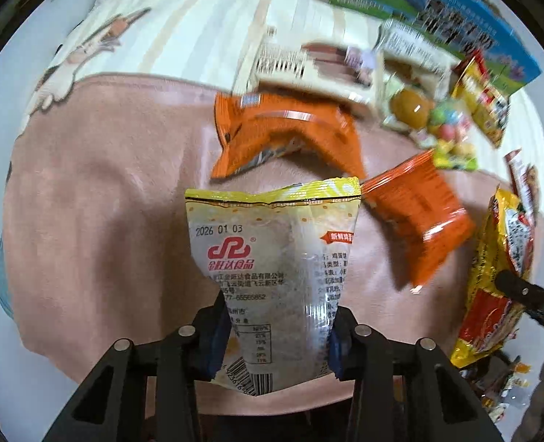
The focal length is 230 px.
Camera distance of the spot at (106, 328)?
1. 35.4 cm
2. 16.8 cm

2. 16.8 cm

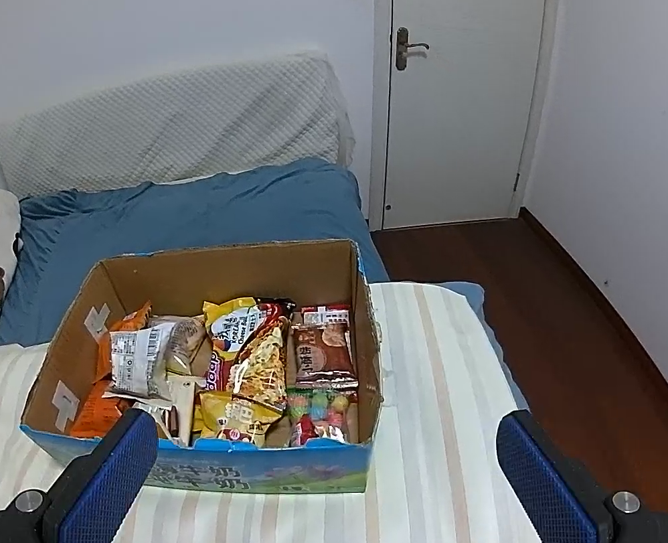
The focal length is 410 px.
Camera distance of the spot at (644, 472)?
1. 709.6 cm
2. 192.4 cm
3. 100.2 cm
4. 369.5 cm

3. 100.2 cm

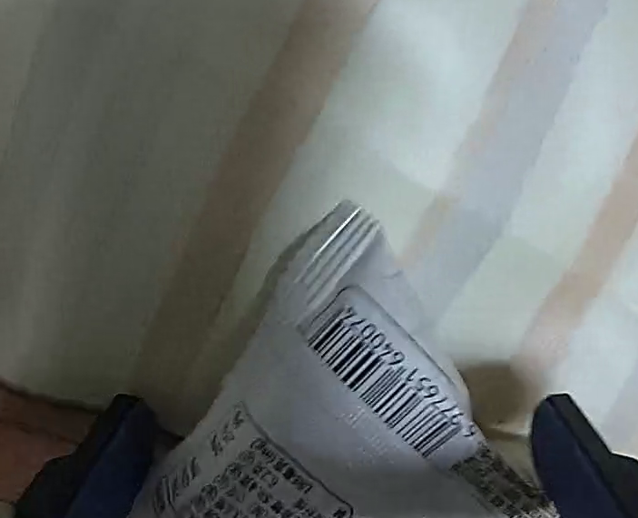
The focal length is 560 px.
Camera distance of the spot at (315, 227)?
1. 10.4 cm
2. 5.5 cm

1. 10.4 cm

